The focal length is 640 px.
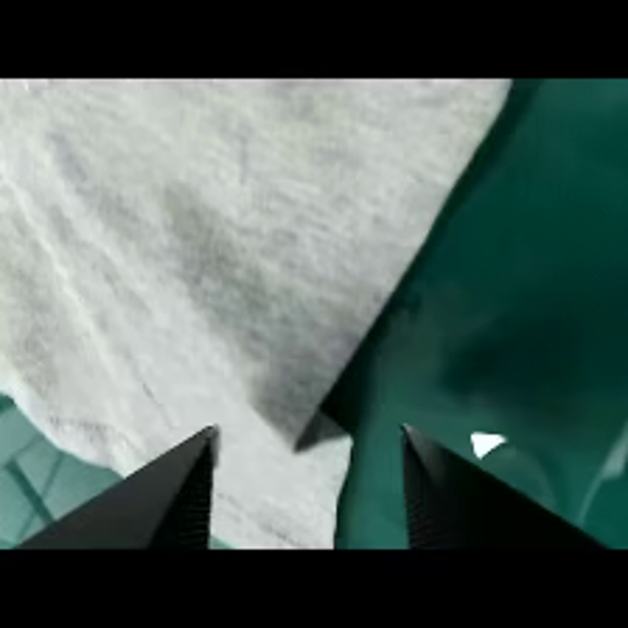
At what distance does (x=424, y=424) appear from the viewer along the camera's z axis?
19.5 cm

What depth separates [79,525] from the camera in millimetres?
111

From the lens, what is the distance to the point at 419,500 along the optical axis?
0.153 m

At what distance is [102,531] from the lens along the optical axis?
0.109 m

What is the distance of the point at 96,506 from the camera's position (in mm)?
120

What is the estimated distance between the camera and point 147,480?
13.2 cm

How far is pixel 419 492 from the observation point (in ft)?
0.500

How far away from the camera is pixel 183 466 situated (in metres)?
0.139
